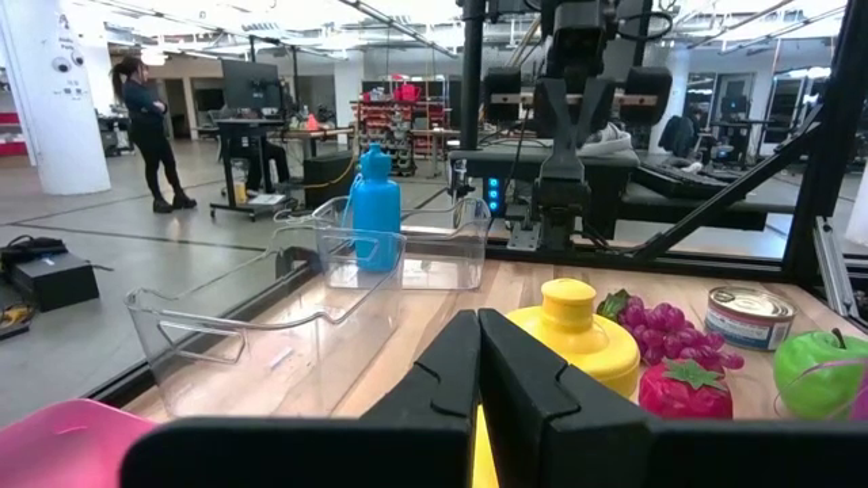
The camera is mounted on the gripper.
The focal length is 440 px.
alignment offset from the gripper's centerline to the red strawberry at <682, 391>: Right 16.6 cm and down 14.9 cm.
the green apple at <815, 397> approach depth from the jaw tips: 18.7 cm.
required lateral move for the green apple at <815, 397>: Right.
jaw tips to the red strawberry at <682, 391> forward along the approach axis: 16.5 cm.
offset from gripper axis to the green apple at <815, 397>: Right 28.8 cm and down 17.3 cm.
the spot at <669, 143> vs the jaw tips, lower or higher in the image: Higher.
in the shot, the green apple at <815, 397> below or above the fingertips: Below.
